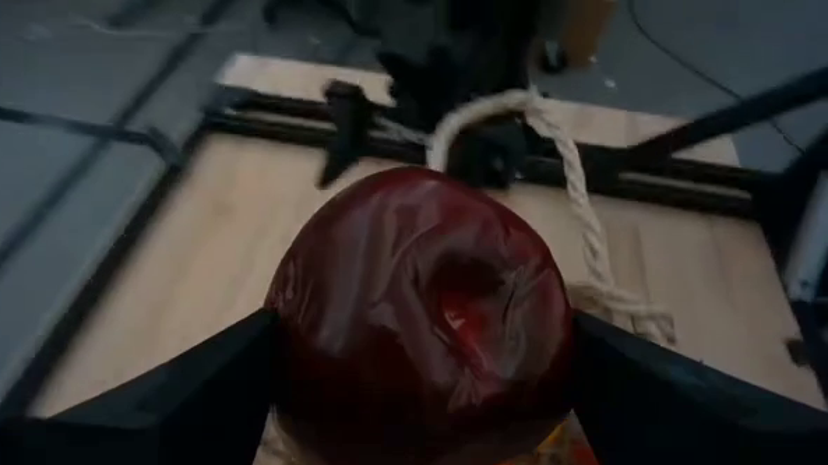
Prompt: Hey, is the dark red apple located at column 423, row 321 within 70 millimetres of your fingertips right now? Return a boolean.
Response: true

